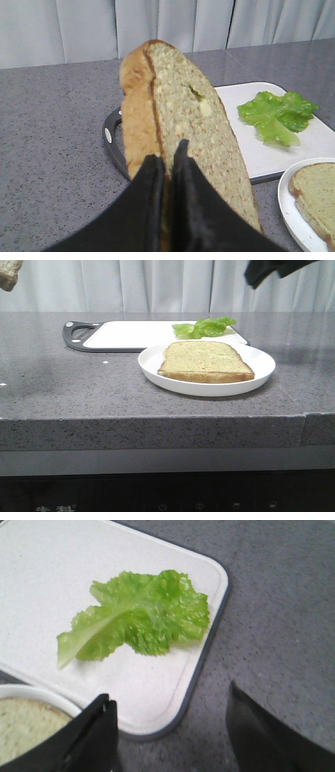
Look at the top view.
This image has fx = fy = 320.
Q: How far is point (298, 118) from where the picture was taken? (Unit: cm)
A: Approx. 53.1 centimetres
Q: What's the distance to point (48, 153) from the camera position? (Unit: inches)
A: Approx. 18.6 inches
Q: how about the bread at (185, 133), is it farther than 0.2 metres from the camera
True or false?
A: False
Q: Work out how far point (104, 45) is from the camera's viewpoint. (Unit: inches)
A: Approx. 28.1 inches
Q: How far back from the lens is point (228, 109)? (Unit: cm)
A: Approx. 57.3 centimetres
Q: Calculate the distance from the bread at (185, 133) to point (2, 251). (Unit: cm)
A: Approx. 30.0 centimetres
